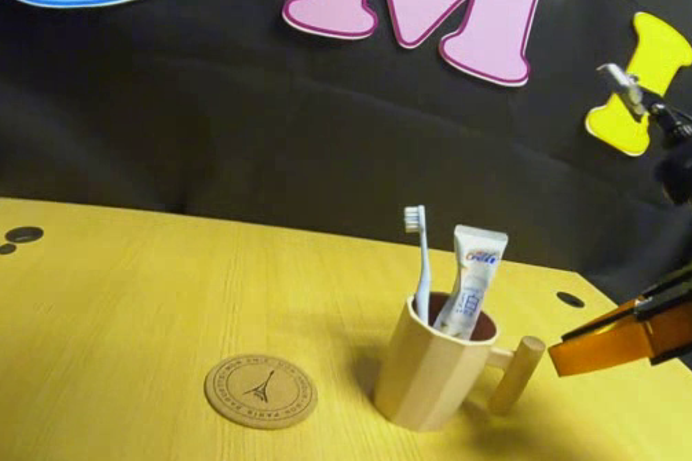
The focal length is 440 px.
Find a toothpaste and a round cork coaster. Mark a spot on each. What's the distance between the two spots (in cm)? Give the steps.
Toothpaste: pixel (476, 241), depth: about 30.6 cm
Round cork coaster: pixel (262, 395), depth: about 33.6 cm
Gap across the image: about 20.9 cm
Depth gap = 33.6 - 30.6 = 3.0 cm
Straight-line distance = sqrt(gap across the image^2 + depth gap^2) = sqrt(20.9^2 + 3.0^2) = 21.1 cm
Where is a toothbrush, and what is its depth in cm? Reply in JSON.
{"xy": [421, 299], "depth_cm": 33.5}
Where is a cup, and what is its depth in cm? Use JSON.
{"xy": [434, 365], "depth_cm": 30.5}
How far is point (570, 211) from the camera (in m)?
0.659
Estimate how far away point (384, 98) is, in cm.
52.9
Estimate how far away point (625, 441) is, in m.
0.343
